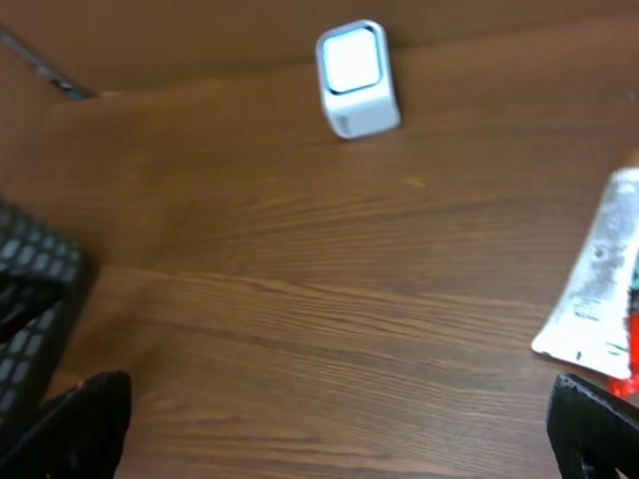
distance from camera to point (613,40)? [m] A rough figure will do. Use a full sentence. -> Looking through the camera, point (613,40) is about 0.49 m away.
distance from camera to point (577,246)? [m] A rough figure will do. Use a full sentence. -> Looking through the camera, point (577,246) is about 0.42 m away.
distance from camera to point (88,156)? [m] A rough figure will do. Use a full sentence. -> Looking through the camera, point (88,156) is about 0.86 m away.
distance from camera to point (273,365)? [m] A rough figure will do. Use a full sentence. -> Looking through the camera, point (273,365) is about 0.50 m away.
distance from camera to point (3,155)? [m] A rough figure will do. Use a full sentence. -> Looking through the camera, point (3,155) is about 0.99 m away.
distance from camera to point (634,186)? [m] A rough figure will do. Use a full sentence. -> Looking through the camera, point (634,186) is about 0.37 m away.
